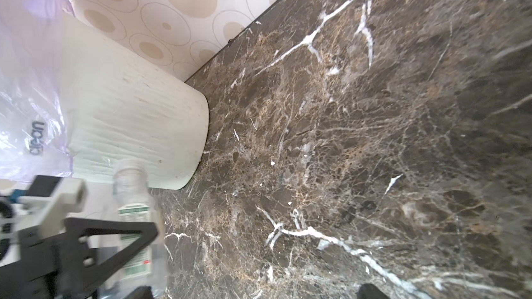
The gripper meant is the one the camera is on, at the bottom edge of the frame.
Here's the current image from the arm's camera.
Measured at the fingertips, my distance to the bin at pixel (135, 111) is 333 mm.
